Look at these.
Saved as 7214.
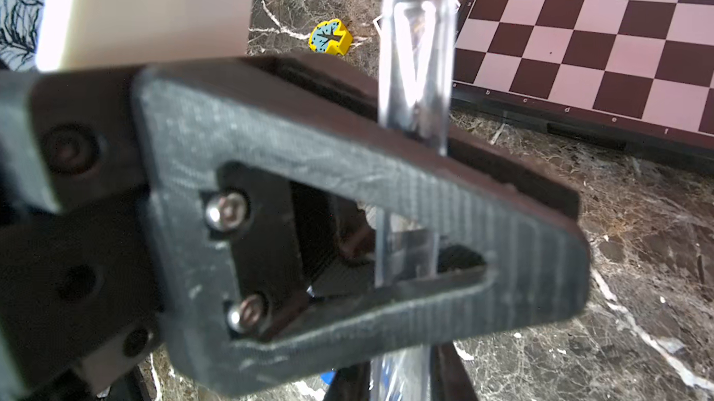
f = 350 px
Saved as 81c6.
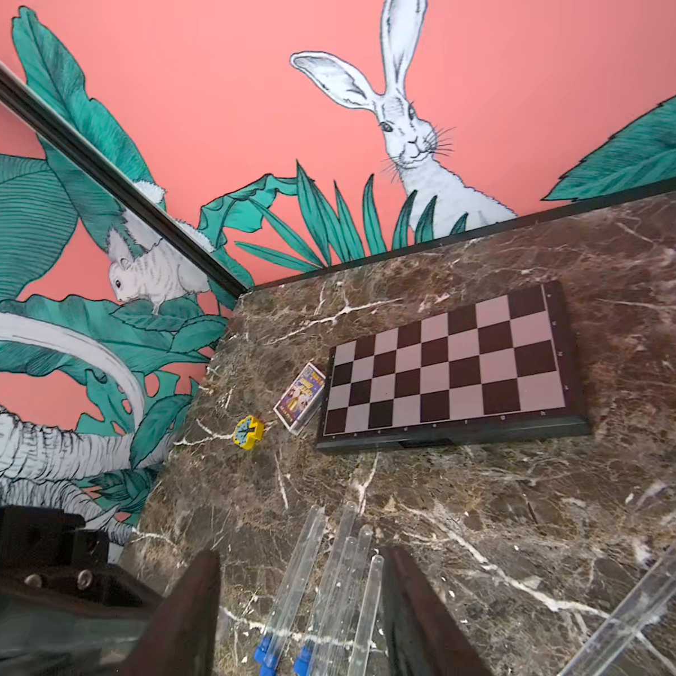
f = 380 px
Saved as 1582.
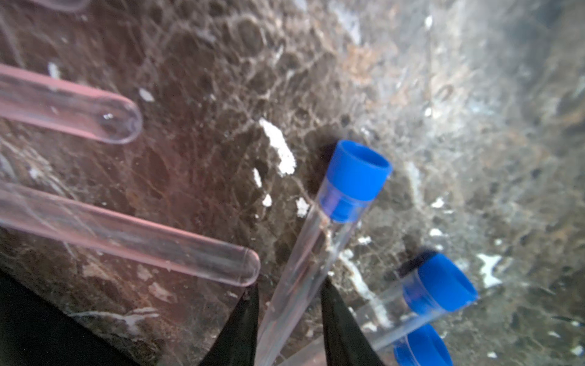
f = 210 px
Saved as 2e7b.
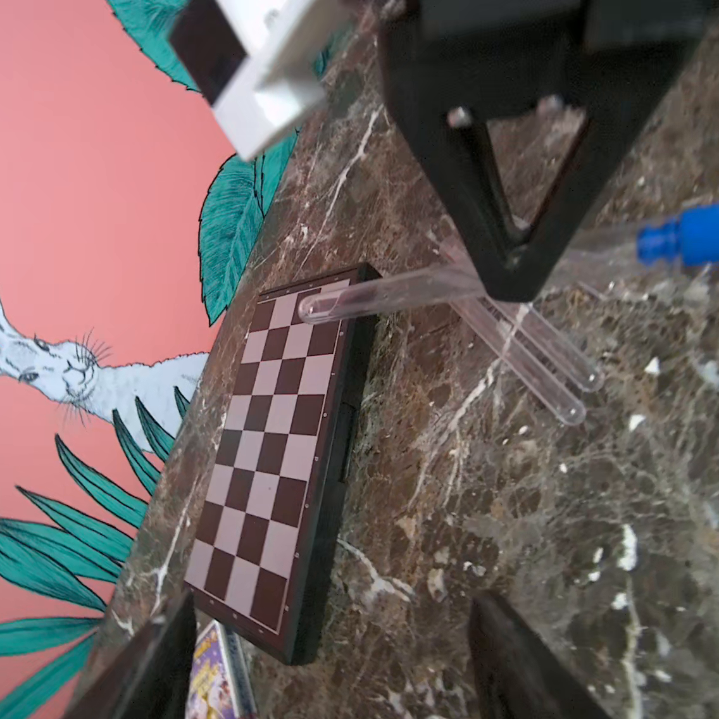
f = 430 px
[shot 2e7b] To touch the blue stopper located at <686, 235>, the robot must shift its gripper 10.2 centimetres to the right, 6.5 centimetres up and 6.1 centimetres forward.
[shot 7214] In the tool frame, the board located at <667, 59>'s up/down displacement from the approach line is 3.2 centimetres up.
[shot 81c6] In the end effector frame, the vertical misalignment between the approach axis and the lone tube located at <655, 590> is 16.3 centimetres down.
